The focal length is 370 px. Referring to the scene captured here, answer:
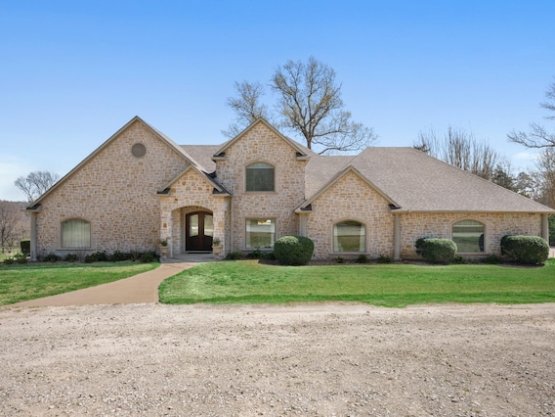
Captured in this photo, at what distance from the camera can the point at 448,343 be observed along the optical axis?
740 centimetres

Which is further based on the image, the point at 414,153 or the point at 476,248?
the point at 414,153

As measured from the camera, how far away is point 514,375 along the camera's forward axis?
6000 millimetres

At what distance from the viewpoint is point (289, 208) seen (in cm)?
2106

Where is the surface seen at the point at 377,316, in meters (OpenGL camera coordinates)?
(2.46, -2.66, -9.18)

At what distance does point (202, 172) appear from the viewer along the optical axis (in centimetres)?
1980

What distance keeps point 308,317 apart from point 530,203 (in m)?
18.1

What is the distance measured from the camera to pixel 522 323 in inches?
346

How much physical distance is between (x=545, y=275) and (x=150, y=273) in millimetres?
16504

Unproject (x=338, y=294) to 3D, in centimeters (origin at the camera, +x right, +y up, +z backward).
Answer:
(189, -265, -1155)

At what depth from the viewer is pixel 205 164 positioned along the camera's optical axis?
924 inches

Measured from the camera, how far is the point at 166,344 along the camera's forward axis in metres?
7.20

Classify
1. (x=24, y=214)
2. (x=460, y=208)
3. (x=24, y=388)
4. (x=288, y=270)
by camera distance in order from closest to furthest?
1. (x=24, y=388)
2. (x=288, y=270)
3. (x=460, y=208)
4. (x=24, y=214)

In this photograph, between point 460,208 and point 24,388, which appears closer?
point 24,388

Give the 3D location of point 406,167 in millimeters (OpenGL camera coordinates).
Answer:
(8499, 2665, -24516)

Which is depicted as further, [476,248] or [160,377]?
[476,248]

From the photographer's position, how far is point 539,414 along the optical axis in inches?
192

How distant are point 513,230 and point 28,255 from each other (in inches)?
1107

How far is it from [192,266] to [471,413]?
45.4 ft

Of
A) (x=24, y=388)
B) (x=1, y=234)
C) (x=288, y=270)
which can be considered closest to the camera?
(x=24, y=388)

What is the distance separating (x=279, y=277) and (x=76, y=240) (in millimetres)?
13455

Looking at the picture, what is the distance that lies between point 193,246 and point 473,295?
1520cm

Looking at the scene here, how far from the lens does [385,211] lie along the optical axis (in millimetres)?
20128
